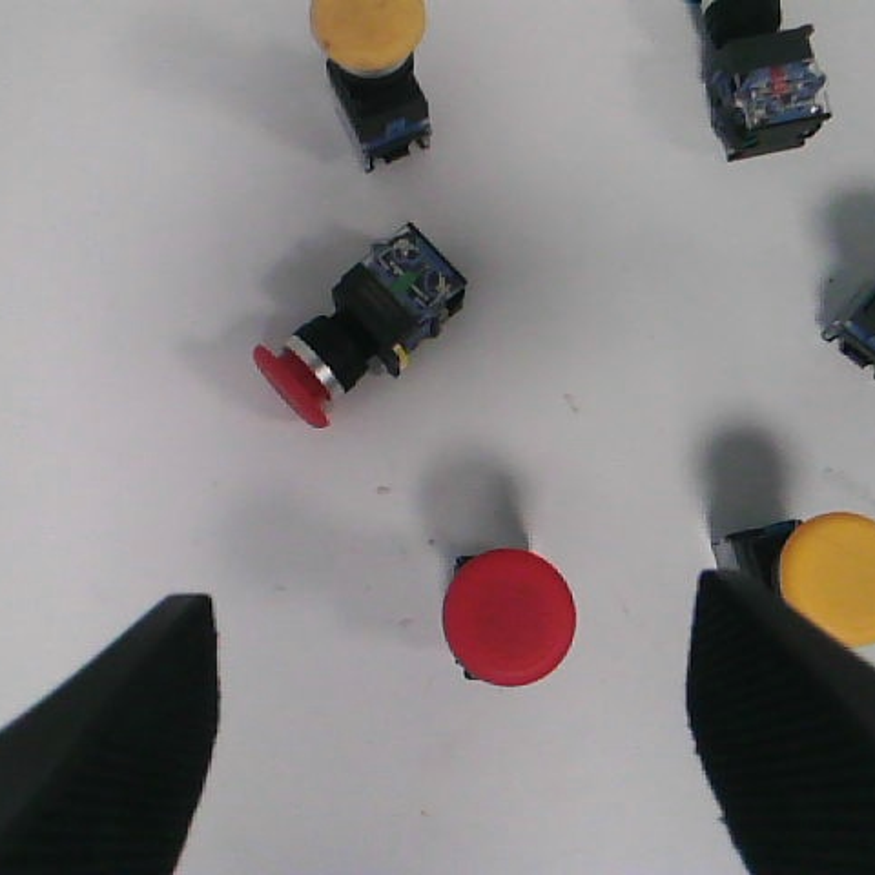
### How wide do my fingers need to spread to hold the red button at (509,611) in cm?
3.8 centimetres

